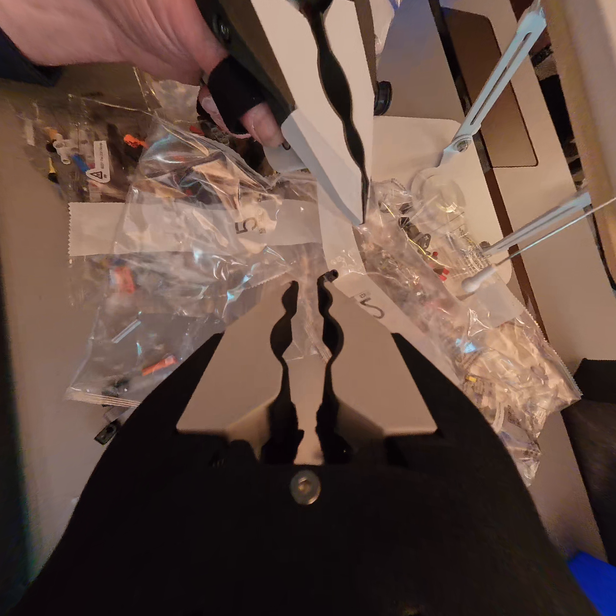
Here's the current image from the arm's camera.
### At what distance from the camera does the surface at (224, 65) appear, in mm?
Looks like 118 millimeters.

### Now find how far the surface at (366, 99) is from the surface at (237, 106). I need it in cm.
Around 6.6 centimeters.

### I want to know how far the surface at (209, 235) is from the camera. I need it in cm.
I'd estimate 21.2 centimeters.

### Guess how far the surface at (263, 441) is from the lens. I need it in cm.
Roughly 7.4 centimeters from the viewpoint.

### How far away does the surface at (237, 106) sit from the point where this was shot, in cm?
12.7 centimeters.

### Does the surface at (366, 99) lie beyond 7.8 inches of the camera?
no

